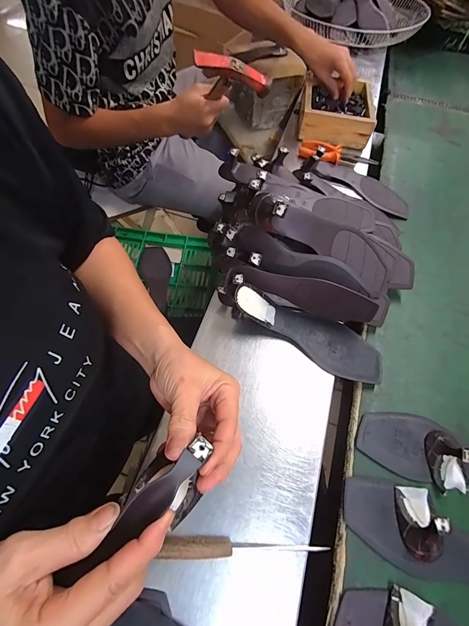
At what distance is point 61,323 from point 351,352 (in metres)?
0.359

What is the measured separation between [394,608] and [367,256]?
1.327ft

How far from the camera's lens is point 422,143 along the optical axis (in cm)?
76.1

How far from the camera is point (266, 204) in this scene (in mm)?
397

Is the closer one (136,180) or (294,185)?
(294,185)

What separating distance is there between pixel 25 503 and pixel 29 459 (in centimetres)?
4.8

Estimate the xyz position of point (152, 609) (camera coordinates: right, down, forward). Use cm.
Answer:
(-7.6, 27.3, 28.3)

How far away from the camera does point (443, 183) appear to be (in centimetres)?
67.5

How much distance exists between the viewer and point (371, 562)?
1.082 ft

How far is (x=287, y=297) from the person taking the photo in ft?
1.448

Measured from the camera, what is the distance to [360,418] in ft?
1.340

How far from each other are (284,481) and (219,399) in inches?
6.09

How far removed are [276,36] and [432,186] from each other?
49.1cm

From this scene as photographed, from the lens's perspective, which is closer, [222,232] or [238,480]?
[238,480]

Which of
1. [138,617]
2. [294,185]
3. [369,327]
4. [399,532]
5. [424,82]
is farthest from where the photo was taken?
[424,82]

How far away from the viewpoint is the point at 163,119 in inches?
23.41

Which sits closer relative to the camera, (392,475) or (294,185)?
(392,475)

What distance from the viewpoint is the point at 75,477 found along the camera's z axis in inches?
12.45

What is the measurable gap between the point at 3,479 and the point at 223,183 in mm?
712

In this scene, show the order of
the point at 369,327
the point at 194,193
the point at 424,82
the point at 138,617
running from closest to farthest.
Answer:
the point at 138,617
the point at 369,327
the point at 194,193
the point at 424,82

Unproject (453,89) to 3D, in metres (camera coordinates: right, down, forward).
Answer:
(0.676, -0.691, 0.949)

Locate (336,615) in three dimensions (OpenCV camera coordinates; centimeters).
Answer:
(10.2, 30.2, 30.7)

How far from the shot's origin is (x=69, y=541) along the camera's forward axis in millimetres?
196
